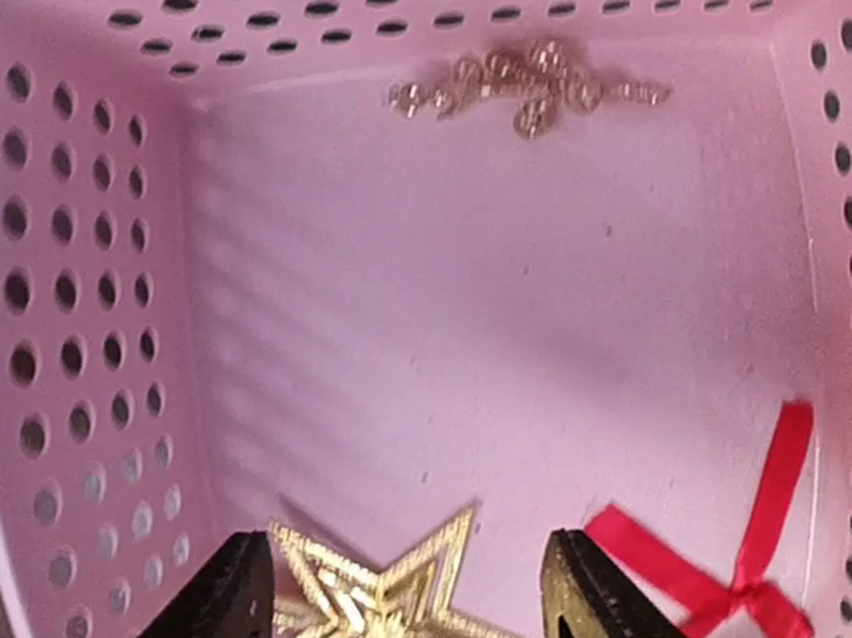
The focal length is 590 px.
Side of the gold star at (360, 619) with respect to the end effector: left or right?
A) left
B) right
A
Side of the red ribbon at (712, 602) with respect to the end effector: left or right?
A) left
B) right
B
Side of the gold beaded sprig at (553, 84) with respect to the end effector: left or right?
A) left
B) right
B
I need the approach-axis distance from the fingertips to the red ribbon at (712, 602). A rough figure will do.
1 in.
How much more forward travel do the fingers need to be level with the gold beaded sprig at (553, 84)?
A) 4 in
B) 2 in
C) 1 in
A
In the wrist camera image, does the gripper need to move up or down to point straight at the gold beaded sprig at (553, 84)?
A) up
B) down
A
